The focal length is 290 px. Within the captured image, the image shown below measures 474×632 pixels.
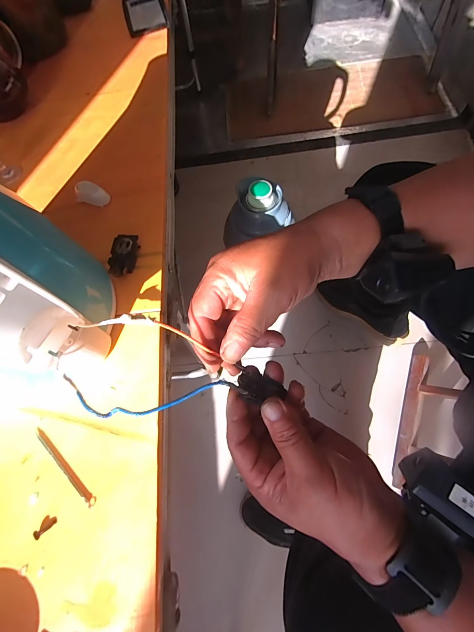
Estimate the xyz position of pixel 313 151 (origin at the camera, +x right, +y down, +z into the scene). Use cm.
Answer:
(27.0, -58.3, 102.0)

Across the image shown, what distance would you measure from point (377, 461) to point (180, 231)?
32.24 inches

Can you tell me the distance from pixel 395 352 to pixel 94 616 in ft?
2.49

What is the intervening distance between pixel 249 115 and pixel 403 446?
125.7 centimetres

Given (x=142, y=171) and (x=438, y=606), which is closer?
(x=438, y=606)

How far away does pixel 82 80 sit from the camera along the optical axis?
16.19 inches

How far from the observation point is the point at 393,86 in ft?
3.53

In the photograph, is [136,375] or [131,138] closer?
[136,375]

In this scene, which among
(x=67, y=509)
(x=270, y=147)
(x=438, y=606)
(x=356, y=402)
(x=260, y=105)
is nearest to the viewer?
(x=438, y=606)

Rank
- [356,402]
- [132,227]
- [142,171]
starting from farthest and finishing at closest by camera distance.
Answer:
[356,402] > [142,171] > [132,227]

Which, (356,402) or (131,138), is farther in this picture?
(356,402)

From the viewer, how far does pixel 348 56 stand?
117.9cm

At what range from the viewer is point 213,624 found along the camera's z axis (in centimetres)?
62.1

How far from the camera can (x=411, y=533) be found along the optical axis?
19.8 centimetres

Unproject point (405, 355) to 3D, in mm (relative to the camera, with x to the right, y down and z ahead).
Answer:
(435, 101, 743)

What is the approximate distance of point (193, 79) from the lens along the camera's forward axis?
1.10m

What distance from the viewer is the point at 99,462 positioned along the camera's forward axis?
22.3 centimetres

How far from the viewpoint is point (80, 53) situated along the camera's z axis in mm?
439

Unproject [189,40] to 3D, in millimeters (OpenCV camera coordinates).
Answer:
(-167, -973, 1018)

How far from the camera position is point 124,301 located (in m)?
0.27

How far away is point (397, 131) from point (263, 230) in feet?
2.92

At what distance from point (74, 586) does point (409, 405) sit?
2.324 feet

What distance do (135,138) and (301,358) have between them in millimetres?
608
